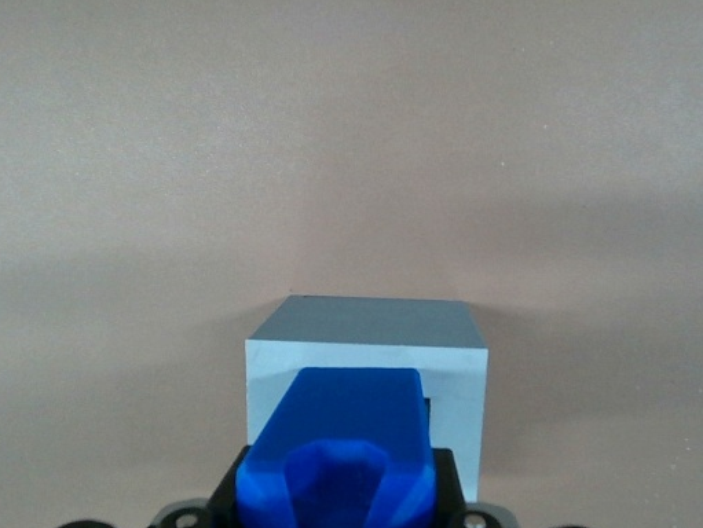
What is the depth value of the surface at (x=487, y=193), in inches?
10.1 in
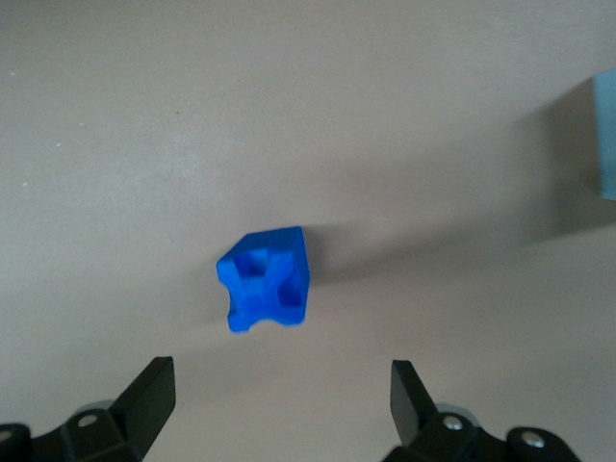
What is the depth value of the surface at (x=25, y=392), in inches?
12.4 in
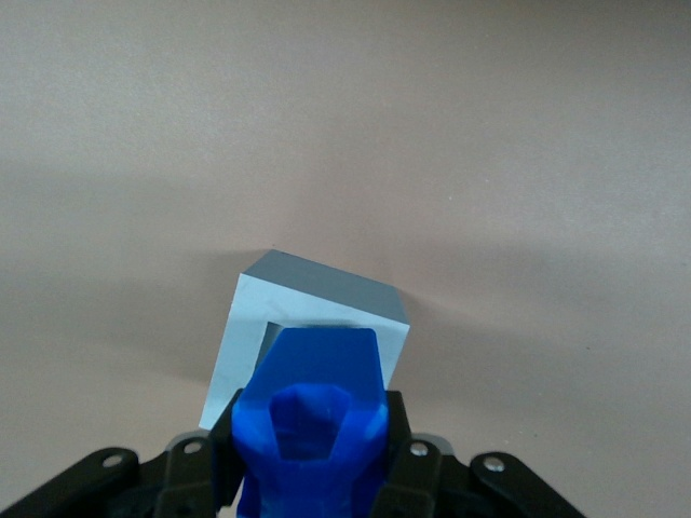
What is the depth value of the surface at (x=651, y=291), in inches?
11.5 in
